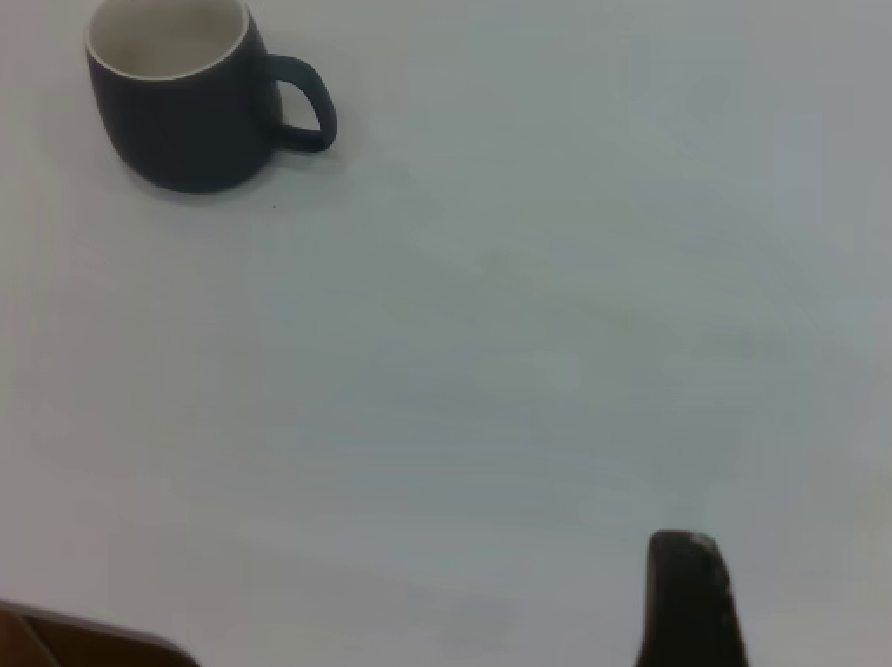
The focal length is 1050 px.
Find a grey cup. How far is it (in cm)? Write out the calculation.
Pixel: (181, 106)
Opposite edges: (102, 118), (266, 51)
Apparent size = √((266 - 102)² + (118 - 51)²) = 177 px
Real size ≈ 9.2 cm
Depth = focal length · real size / apparent size = 1050 · 9.2 / 177 = 54.6 cm
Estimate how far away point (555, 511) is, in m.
0.495
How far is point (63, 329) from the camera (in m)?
0.544
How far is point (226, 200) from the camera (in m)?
0.589
